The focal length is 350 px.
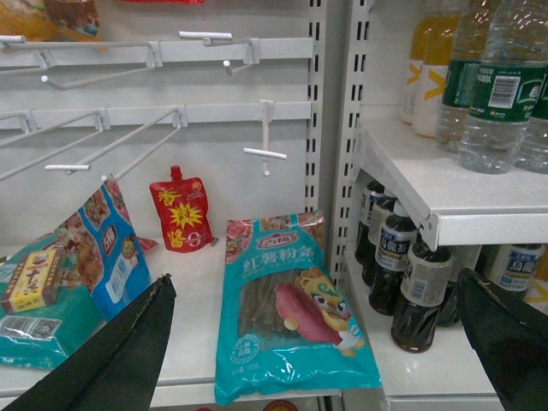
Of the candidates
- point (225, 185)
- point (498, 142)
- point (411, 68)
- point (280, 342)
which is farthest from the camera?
point (225, 185)

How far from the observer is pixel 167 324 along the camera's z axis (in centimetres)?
9.5

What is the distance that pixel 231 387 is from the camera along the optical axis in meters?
0.411

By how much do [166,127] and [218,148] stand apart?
99 millimetres

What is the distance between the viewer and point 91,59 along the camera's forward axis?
1.724ft

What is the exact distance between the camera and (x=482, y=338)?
90 millimetres

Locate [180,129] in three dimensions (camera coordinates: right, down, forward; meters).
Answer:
(-0.182, -0.152, 0.623)

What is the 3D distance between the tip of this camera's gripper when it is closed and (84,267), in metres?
0.356

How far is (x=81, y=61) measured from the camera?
528 millimetres

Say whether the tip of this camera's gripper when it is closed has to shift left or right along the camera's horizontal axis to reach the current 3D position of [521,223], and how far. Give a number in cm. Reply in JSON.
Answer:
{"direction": "right", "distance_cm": 22.1}

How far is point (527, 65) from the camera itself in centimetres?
34.1

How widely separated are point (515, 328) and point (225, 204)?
65.0 centimetres

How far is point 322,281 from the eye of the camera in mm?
540

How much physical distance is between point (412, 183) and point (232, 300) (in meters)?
0.320

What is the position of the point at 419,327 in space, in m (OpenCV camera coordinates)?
(0.206, 0.169, 0.509)

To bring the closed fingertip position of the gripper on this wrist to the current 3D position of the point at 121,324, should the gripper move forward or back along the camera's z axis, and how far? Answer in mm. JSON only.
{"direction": "back", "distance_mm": 23}

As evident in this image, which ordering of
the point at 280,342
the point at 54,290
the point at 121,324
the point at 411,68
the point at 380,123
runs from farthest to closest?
the point at 380,123 → the point at 411,68 → the point at 54,290 → the point at 280,342 → the point at 121,324

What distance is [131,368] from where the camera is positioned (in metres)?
0.075

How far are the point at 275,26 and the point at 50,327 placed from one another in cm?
54.8

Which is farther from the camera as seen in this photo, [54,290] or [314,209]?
[314,209]

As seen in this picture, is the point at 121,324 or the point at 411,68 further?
the point at 411,68

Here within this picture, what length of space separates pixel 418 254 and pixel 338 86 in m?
0.339

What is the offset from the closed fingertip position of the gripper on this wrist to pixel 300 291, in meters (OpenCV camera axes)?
(0.019, 0.093, 0.413)

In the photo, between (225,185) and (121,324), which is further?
(225,185)

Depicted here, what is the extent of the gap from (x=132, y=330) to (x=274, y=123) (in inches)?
23.22

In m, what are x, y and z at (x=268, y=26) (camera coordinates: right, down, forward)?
(-0.020, -0.303, 0.552)

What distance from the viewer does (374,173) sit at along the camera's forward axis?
527 millimetres
